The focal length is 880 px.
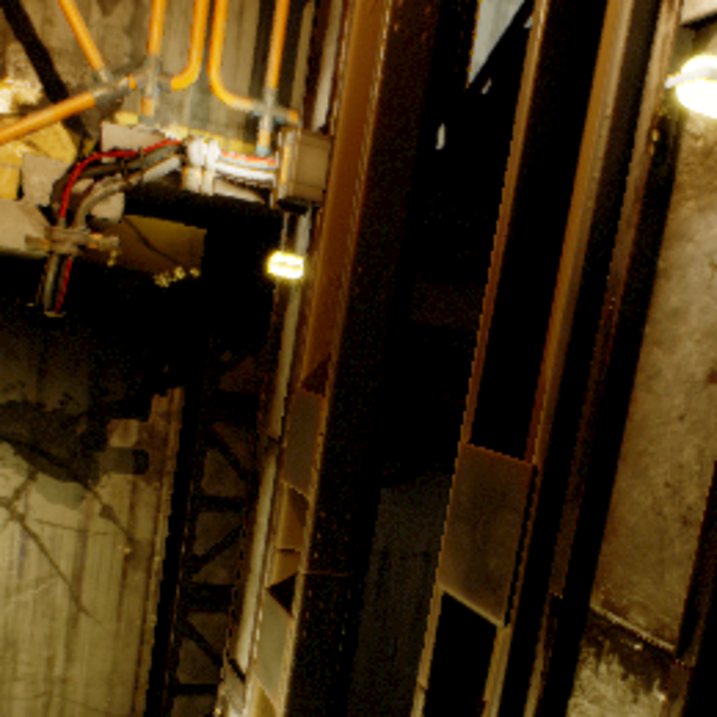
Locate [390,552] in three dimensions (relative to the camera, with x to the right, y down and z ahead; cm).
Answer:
(29, 180, 781)

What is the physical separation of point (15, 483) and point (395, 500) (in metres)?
3.15

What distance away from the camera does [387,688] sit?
25.9ft

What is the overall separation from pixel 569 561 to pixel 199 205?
4074 mm

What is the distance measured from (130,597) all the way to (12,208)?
352cm

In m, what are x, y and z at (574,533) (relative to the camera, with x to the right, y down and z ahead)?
(0.56, 0.46, 2.22)

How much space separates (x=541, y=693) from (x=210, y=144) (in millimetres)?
3639

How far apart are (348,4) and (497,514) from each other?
2992 millimetres

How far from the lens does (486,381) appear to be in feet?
9.10

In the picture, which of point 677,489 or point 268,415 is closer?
point 677,489

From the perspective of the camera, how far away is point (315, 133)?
4.51 metres

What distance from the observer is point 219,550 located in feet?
21.8

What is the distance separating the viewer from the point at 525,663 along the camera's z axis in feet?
7.83

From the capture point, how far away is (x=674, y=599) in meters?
1.94

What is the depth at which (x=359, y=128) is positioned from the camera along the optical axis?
14.5 ft

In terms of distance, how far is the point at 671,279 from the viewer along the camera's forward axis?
2.15 m

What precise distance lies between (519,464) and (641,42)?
113 cm

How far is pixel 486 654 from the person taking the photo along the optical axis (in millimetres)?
2773

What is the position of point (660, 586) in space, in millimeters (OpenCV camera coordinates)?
(709, 540, 1987)
